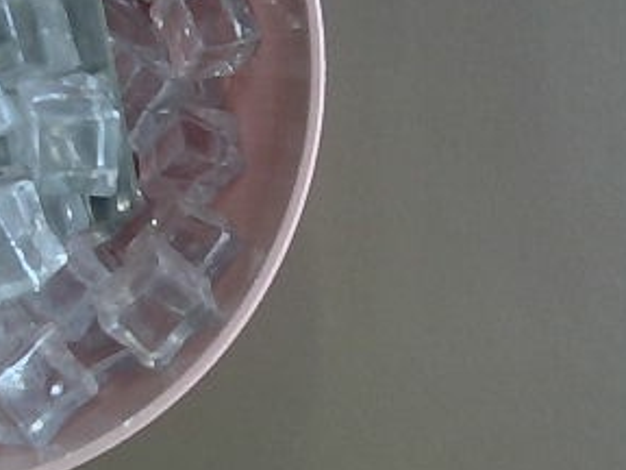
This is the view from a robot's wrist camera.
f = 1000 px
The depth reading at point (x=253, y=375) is 32.4 cm.
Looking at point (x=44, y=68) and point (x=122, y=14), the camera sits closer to point (x=44, y=68).
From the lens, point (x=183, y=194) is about 27.9 cm away.
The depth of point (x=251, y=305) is 22.9 cm.
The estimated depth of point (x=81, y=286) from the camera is 24.7 cm.
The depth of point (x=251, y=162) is 28.0 cm.
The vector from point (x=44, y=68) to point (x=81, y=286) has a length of 5.3 cm.
